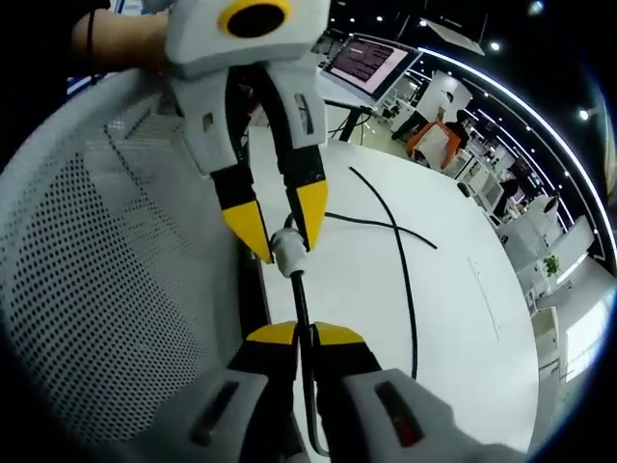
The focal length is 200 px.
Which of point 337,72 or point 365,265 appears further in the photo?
point 337,72

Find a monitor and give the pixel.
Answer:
(365, 64)

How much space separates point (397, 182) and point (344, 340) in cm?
56.4

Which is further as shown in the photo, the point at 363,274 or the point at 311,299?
the point at 363,274

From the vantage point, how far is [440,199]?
62.8 centimetres

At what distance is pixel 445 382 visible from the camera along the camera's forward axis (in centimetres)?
22.2

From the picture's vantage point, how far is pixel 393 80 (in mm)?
399

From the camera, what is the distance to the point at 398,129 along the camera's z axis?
3.433 m

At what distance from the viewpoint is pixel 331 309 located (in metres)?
0.255

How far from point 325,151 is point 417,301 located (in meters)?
0.415

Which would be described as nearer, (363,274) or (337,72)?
(363,274)

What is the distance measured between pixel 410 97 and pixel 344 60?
4.893 metres

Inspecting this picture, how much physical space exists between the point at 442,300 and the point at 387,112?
16.670 feet

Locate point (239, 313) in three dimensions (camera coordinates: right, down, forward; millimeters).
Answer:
(-83, 95, 220)

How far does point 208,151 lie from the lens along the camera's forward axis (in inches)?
3.64

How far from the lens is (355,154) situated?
560mm

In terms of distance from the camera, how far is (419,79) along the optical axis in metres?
3.459

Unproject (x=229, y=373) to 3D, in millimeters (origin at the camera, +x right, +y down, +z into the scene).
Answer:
(-28, 50, 56)
